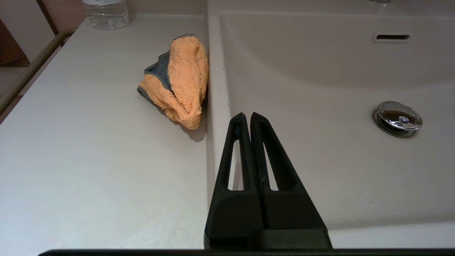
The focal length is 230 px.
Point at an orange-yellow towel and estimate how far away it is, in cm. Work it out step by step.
Location: (172, 86)
Opposite edges: (162, 108), (206, 56)
Apparent span = √((206 - 162)² + (108 - 56)²) = 68 px
Real span ≈ 7.0 cm
Depth = focal length · real span / apparent span = 230 · 7.0 / 68 = 23.7 cm
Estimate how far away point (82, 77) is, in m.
0.32
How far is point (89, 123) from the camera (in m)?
0.26
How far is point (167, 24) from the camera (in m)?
0.43
